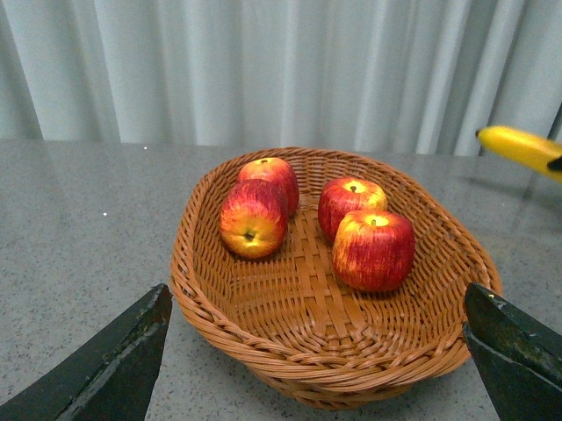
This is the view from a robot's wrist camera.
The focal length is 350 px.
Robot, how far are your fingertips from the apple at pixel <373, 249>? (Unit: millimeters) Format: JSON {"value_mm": 179}
